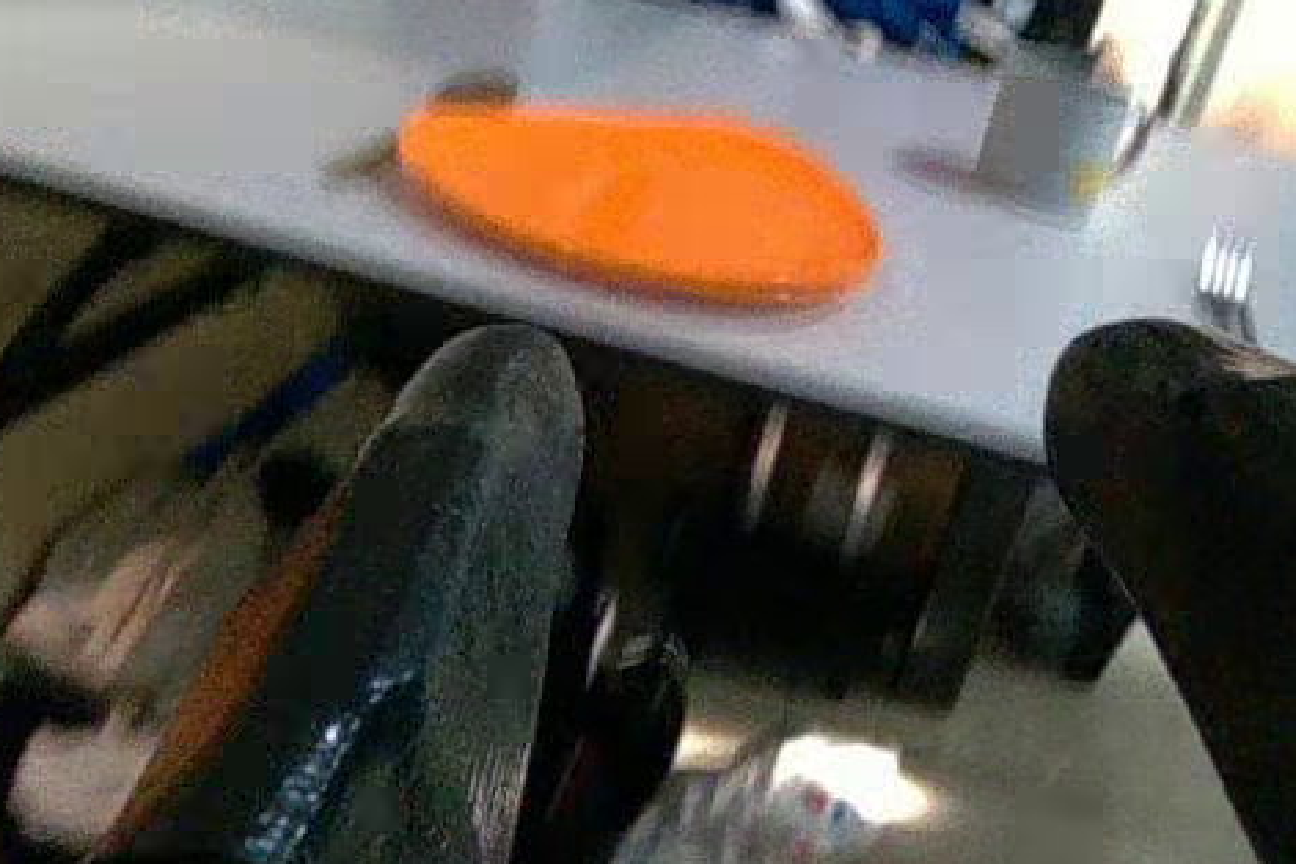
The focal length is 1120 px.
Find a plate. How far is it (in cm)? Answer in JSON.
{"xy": [636, 191], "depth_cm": 52.4}
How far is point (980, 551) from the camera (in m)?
1.140
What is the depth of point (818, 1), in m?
1.122
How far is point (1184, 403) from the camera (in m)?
0.084
